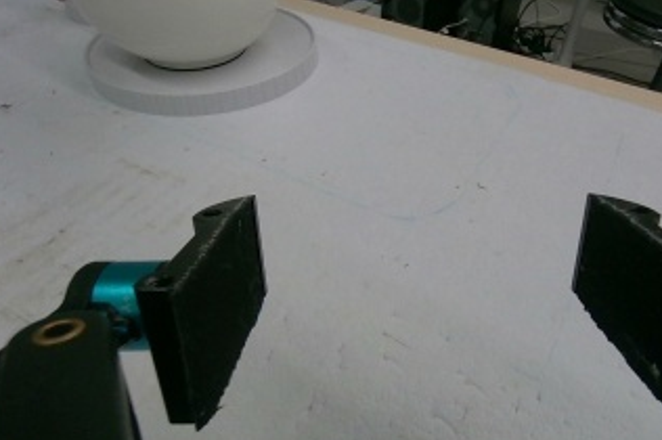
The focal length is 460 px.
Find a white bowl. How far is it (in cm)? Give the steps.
Pixel: (187, 34)
Opposite edges: (99, 33), (262, 33)
Size in pixels = 262 - 99 = 163 px
True size ≈ 10.1 cm
Distance = focal length × true size / size in pixels = 460 × 10.1 / 163 = 28.5 cm
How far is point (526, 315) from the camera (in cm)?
20.1
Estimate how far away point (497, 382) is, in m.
0.179
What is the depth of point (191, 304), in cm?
7.8
